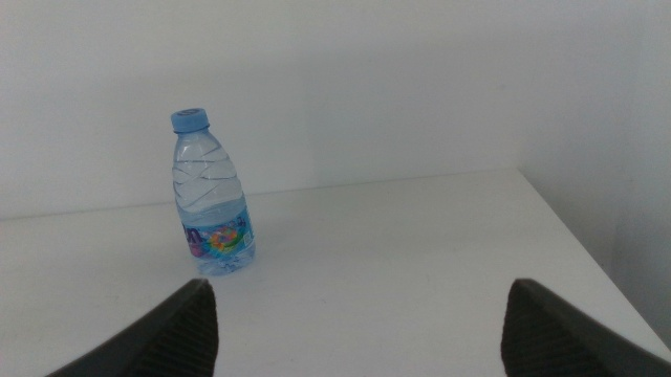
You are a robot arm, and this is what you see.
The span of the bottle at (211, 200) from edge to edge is 6 cm.
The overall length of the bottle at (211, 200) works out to 16 cm.
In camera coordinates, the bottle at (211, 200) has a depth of 45 cm.
